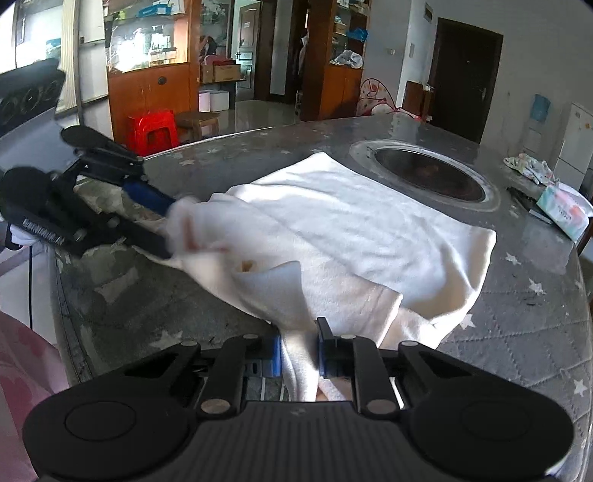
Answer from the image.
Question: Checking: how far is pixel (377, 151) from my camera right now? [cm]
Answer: It's about 53 centimetres away.

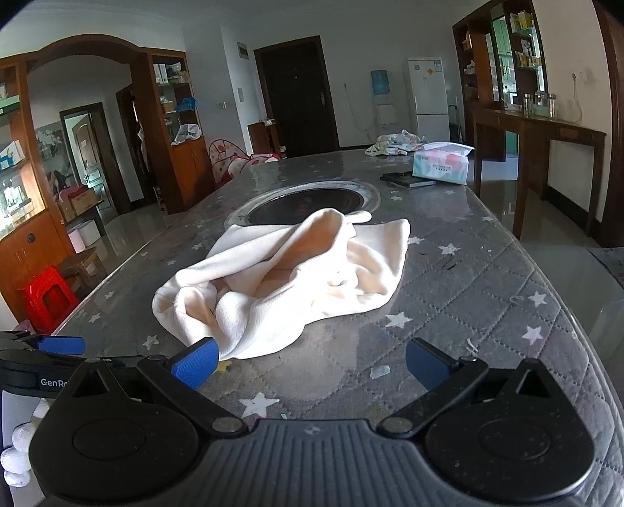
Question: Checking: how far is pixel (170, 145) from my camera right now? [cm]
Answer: It's about 287 centimetres away.

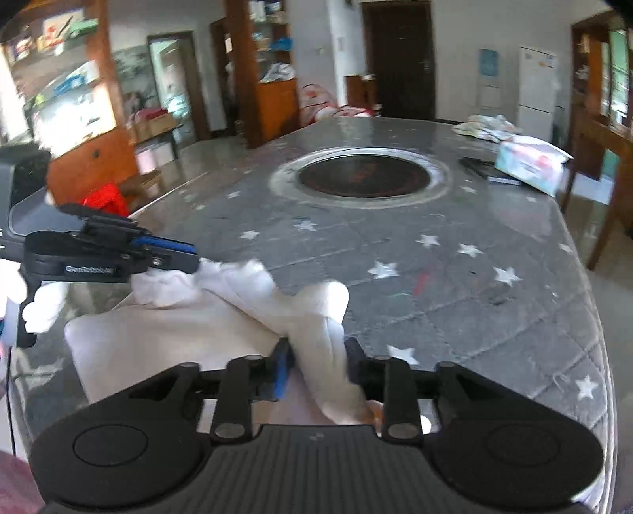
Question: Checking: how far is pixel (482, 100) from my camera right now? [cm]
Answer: It's about 299 centimetres away.

